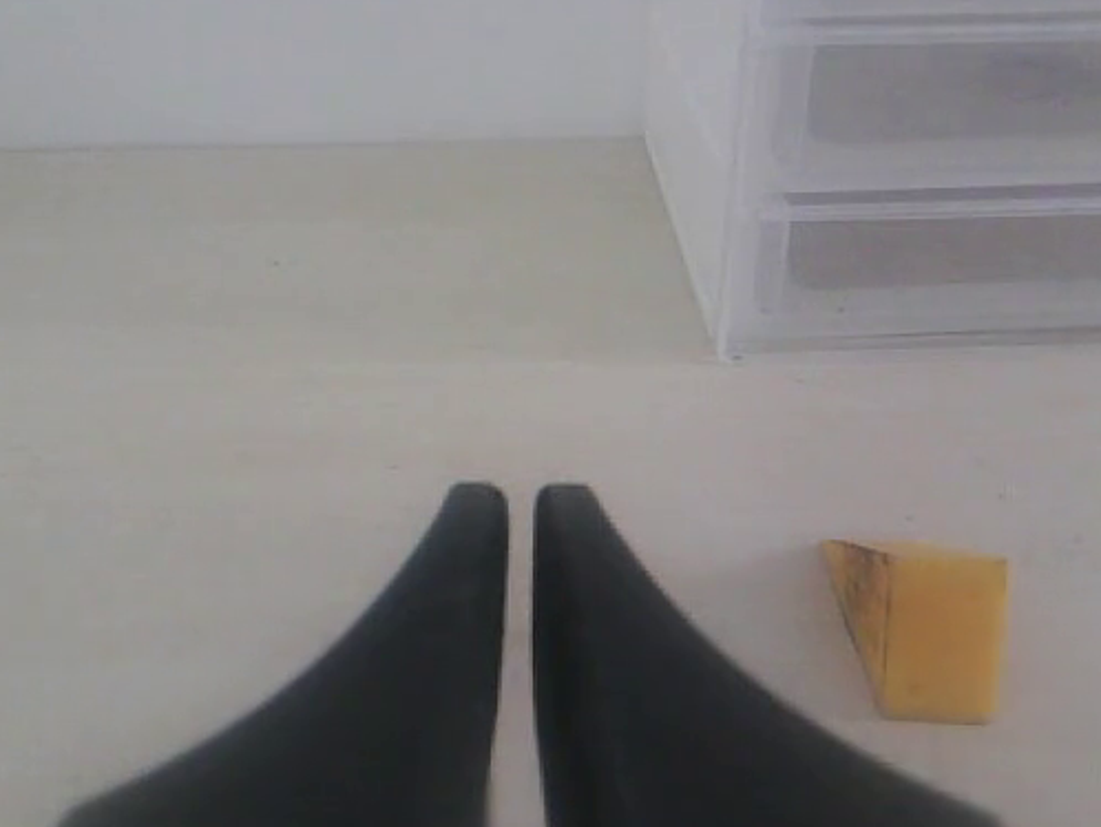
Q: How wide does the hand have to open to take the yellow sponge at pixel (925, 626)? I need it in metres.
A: Maybe 0.048 metres.
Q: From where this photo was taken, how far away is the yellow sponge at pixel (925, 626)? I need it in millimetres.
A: The yellow sponge at pixel (925, 626) sits about 318 millimetres away.
